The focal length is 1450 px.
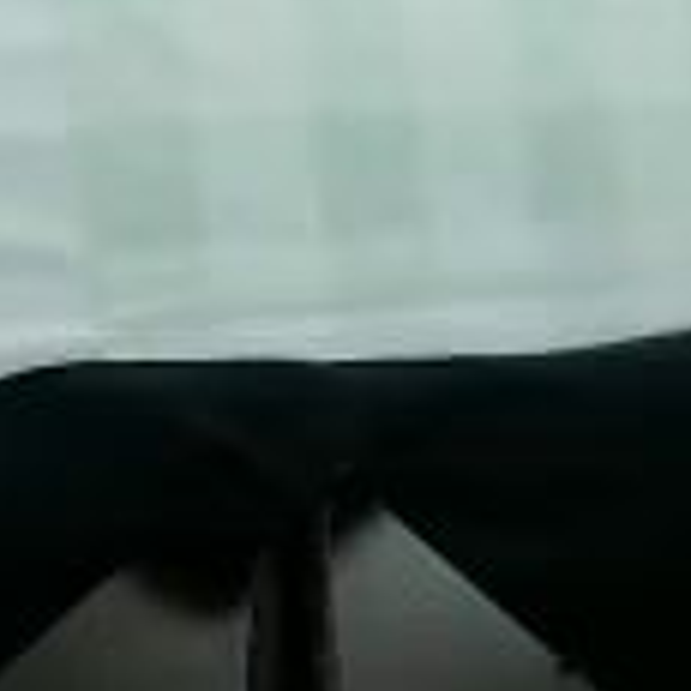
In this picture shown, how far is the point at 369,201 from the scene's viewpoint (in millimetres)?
453

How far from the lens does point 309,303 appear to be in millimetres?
440

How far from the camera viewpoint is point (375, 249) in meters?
0.45

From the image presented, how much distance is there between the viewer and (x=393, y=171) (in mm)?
458

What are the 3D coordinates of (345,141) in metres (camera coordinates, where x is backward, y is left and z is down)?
(-0.452, 0.000, -0.064)

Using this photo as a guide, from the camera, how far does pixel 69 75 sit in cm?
41.6

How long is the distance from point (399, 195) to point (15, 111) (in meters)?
0.12

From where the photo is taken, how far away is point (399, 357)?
451mm

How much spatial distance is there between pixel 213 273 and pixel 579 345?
0.13 m

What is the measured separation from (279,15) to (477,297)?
109 mm

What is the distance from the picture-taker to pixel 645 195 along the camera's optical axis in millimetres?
499

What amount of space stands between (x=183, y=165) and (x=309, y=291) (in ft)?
0.18

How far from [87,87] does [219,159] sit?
4.5cm

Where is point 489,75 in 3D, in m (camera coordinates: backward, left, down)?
(-0.477, -0.048, -0.090)

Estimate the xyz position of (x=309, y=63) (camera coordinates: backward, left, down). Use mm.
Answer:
(-450, 11, -89)

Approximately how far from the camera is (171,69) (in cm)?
42.9

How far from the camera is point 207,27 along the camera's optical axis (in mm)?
436

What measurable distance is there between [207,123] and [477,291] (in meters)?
0.10
